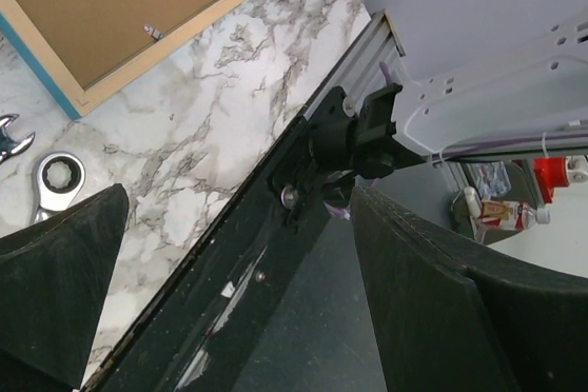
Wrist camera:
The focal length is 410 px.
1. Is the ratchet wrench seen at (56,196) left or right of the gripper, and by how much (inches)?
left 5.7 inches
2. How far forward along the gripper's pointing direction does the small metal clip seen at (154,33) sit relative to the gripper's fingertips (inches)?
9.4 inches
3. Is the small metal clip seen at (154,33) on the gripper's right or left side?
left
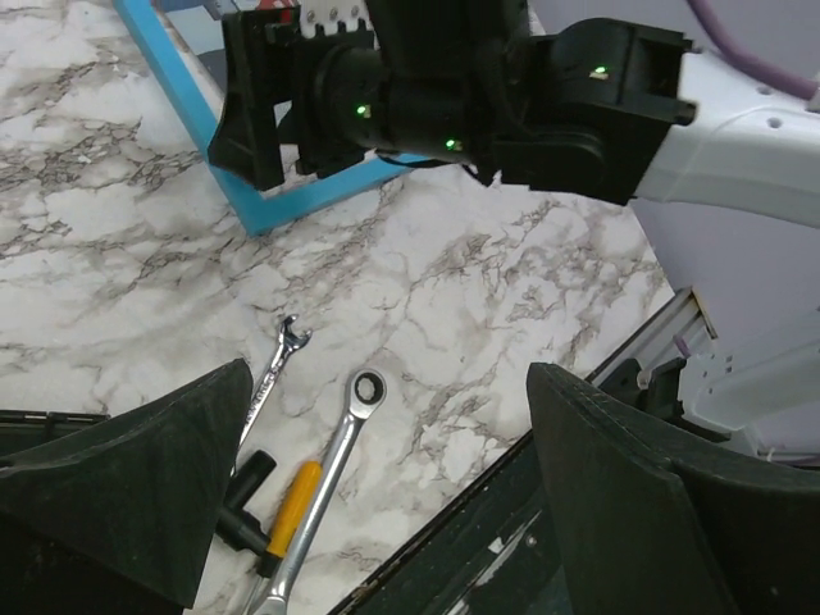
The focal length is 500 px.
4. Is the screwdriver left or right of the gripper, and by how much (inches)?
left 3.2 inches
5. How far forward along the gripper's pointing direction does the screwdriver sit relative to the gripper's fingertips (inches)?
2.4 inches
